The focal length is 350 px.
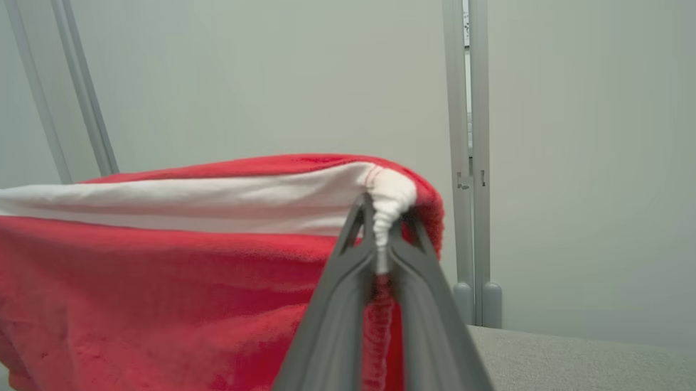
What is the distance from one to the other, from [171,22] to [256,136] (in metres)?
0.332

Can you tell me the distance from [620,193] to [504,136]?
22.9 centimetres

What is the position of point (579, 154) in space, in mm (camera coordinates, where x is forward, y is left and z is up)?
(604, -421, 73)

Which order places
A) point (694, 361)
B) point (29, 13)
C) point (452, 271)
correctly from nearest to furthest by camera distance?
point (694, 361), point (452, 271), point (29, 13)

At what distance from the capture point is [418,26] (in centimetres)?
63.6

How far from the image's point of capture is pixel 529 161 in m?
0.640

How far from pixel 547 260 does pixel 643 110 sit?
0.322 m

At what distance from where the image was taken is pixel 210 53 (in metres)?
0.804

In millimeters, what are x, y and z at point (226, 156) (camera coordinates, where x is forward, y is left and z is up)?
(858, 291, 95)

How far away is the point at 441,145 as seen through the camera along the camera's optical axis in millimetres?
688

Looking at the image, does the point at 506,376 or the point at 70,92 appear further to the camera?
the point at 70,92

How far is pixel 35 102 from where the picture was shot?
86.4 centimetres

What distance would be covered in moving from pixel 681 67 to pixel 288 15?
2.344 feet

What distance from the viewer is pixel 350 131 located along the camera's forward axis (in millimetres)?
745

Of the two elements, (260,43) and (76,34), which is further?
(76,34)

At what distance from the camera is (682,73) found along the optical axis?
1.676 feet

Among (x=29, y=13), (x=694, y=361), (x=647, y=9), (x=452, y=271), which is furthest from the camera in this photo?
(x=29, y=13)

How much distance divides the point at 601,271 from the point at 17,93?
1.327 meters

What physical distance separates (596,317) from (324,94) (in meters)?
0.719

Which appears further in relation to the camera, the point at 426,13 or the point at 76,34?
the point at 76,34

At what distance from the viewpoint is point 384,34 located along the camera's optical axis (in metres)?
0.662

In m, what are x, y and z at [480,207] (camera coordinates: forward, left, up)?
(0.699, -0.271, -0.024)

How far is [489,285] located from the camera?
74.1 cm
